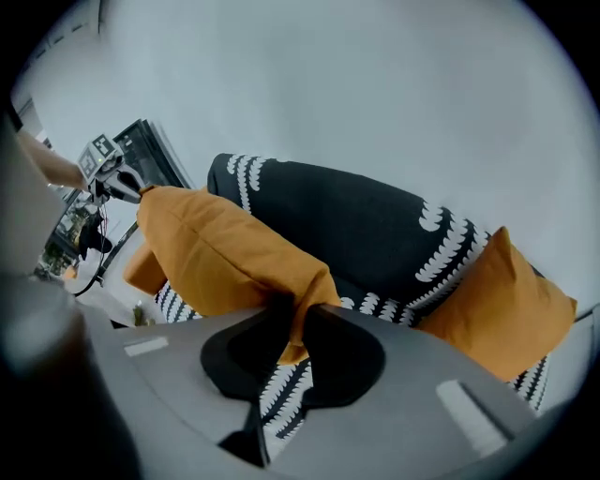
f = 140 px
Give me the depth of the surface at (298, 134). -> 283 millimeters
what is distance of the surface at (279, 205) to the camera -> 393 millimeters
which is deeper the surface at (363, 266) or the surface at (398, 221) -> The surface at (363, 266)
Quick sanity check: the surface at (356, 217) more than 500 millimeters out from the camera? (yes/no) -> No
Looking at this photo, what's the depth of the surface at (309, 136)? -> 273 millimeters
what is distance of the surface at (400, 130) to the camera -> 172 millimeters
